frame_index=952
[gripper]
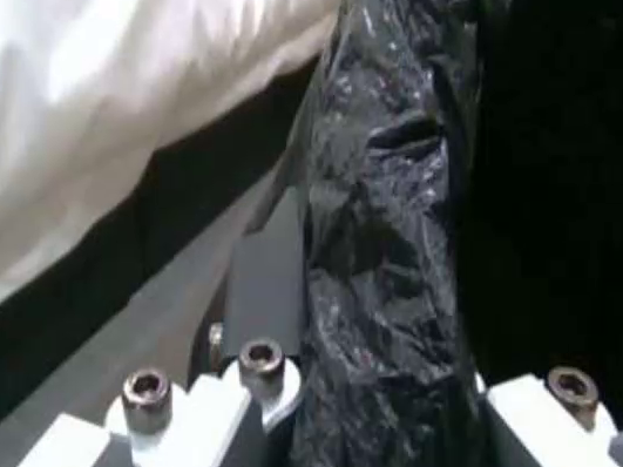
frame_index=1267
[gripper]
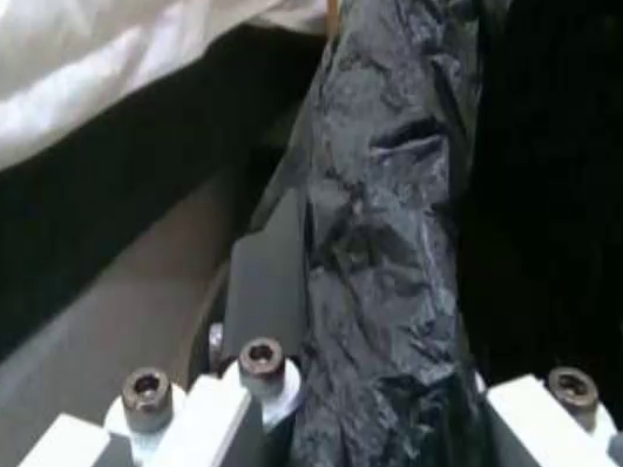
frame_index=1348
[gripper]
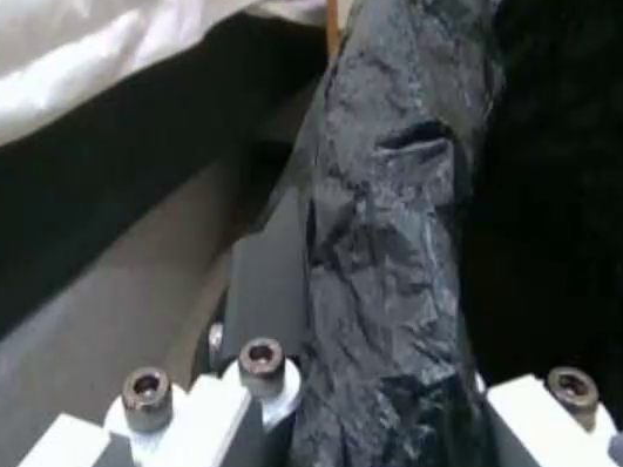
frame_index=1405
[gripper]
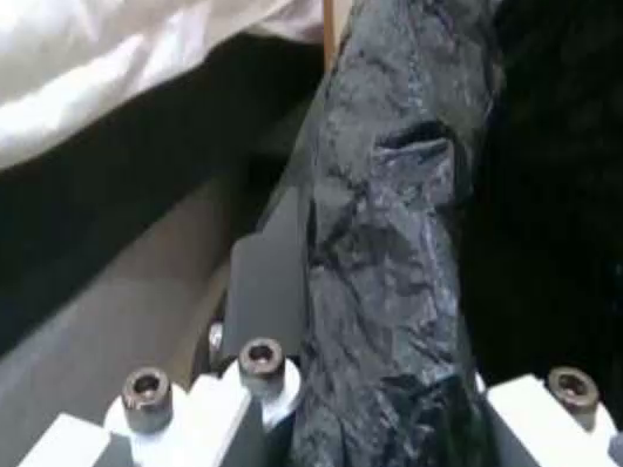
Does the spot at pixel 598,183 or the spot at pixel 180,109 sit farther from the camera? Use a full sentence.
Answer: Of the pair the spot at pixel 598,183 and the spot at pixel 180,109, the one farther out is the spot at pixel 180,109.
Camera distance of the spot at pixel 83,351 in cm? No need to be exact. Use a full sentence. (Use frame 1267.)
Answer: The image puts the spot at pixel 83,351 at a depth of 47 cm.
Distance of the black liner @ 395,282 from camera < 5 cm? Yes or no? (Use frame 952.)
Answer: no
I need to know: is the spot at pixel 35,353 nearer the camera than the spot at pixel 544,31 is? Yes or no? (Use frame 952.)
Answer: no
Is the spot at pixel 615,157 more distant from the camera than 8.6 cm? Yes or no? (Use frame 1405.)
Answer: yes
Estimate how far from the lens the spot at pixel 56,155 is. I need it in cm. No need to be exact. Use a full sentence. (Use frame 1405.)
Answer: The spot at pixel 56,155 appears at a camera distance of 41 cm.
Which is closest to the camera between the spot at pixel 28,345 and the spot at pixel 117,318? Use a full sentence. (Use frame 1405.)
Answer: Of the two, the spot at pixel 28,345 and the spot at pixel 117,318, the one nearest the camera is the spot at pixel 28,345.
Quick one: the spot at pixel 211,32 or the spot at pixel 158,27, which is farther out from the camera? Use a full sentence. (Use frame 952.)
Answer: Between the spot at pixel 158,27 and the spot at pixel 211,32, the object deeper in the scene is the spot at pixel 211,32.
